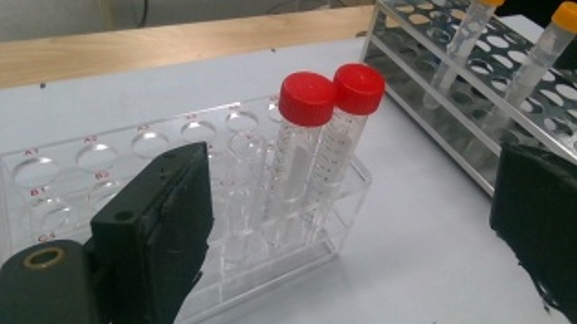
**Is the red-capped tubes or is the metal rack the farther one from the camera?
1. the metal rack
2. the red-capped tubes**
1. the metal rack

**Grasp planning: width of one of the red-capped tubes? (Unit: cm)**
2.0 centimetres

